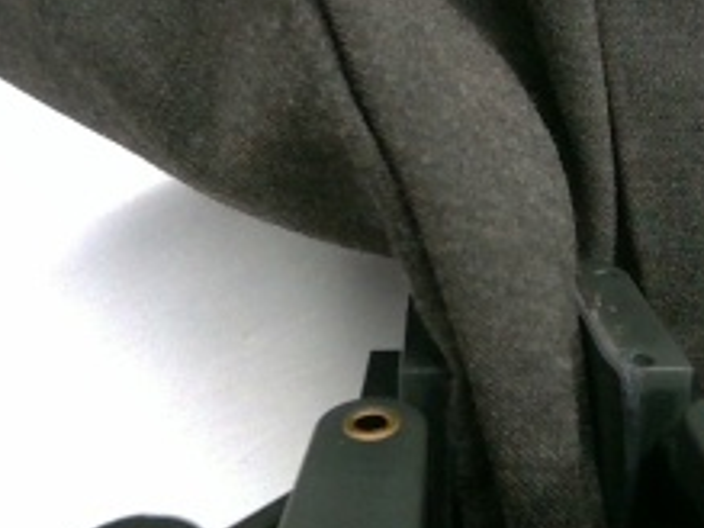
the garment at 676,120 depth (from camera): 3.8 inches
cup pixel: not visible
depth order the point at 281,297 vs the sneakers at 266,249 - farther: can't see any sneakers
